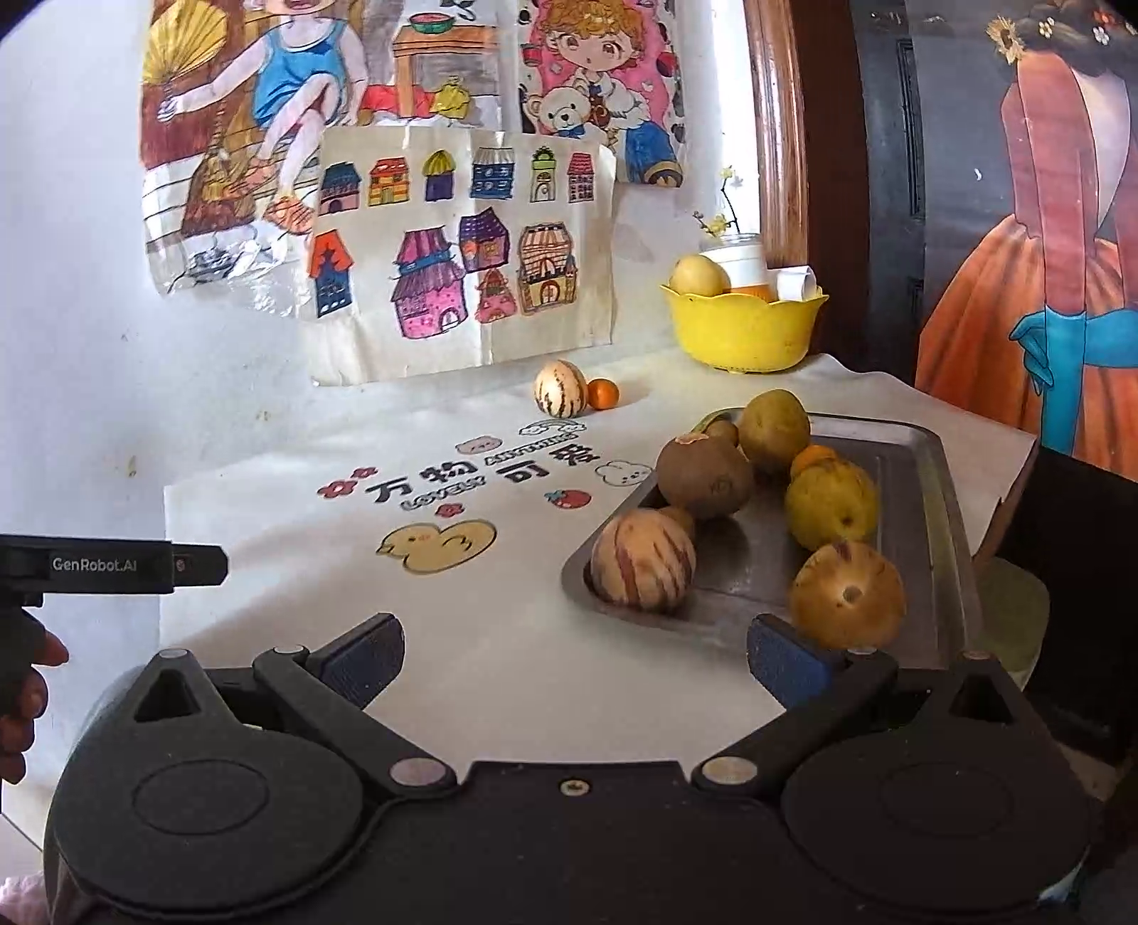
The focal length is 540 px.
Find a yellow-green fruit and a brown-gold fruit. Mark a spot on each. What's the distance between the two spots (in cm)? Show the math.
Yellow-green fruit: at (831, 502), depth ~ 24.6 cm
Brown-gold fruit: at (705, 477), depth ~ 29.2 cm
Offset across the image ~ 5.8 cm
Depth offset = 29.2 - 24.6 = 4.6 cm
Straight-line distance = sqrt(offset across the image**2 + depth offset**2) = sqrt(5.8**2 + 4.6**2) = 7.4 cm
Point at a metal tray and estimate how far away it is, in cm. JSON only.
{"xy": [748, 560], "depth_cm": 27.6}
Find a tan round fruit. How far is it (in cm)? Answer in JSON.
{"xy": [847, 595], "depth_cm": 18.7}
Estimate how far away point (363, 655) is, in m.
0.098
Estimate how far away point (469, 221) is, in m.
0.487
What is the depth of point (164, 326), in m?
0.356
